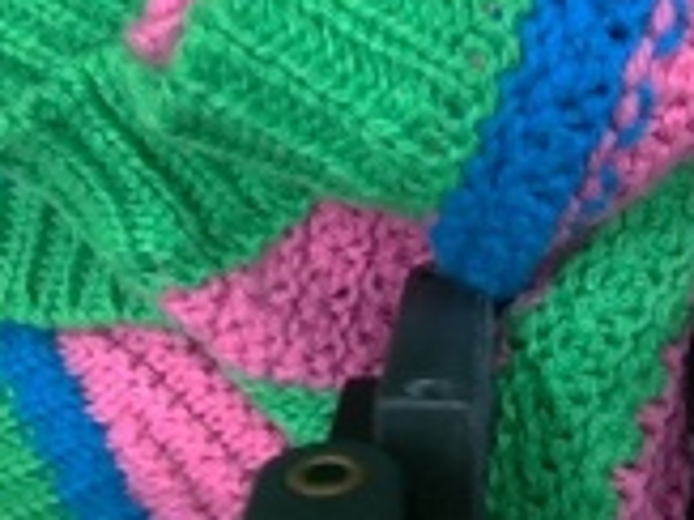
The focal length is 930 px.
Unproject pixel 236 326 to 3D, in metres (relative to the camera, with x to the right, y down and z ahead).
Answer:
(-0.011, 0.007, 0.100)

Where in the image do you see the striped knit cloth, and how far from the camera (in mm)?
(653,27), 71 mm

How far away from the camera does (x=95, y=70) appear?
0.331 ft

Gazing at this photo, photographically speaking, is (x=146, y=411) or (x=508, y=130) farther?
(x=146, y=411)

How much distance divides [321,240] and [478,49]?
0.029 m

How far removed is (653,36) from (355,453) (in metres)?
0.041

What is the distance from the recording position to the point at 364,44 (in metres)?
0.081

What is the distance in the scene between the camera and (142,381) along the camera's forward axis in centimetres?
10.3

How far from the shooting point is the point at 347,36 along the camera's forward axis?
3.20 inches

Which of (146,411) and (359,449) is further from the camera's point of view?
(146,411)

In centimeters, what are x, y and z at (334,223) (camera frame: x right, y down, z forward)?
(-0.1, -0.4, 9.7)

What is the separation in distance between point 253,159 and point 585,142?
0.032 metres

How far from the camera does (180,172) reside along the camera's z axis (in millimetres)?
100

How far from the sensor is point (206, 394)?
103mm

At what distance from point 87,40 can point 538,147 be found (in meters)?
0.052

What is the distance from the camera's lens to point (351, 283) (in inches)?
3.80

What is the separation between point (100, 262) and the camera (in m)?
0.103
